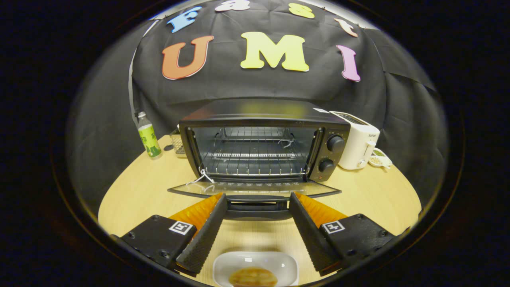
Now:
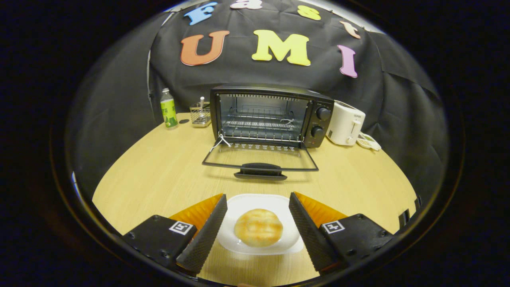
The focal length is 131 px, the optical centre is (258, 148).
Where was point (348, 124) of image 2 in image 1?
[361, 146]
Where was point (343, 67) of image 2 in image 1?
[345, 70]
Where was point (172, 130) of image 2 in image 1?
[156, 160]
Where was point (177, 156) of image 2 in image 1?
[161, 198]
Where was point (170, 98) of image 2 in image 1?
[148, 123]
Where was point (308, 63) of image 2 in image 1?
[306, 68]
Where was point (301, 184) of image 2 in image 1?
hidden
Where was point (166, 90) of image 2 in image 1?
[142, 114]
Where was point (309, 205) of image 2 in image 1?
on the gripper
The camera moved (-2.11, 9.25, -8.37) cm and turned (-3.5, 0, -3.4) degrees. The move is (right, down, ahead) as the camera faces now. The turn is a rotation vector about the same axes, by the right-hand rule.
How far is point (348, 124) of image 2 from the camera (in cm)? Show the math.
In image 1: (361, 146)
Lens distortion: too large to triangulate
Depth ~ 37.9 cm
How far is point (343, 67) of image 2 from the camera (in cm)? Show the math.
In image 1: (345, 70)
Lens distortion: too large to triangulate
Depth ~ 53.8 cm
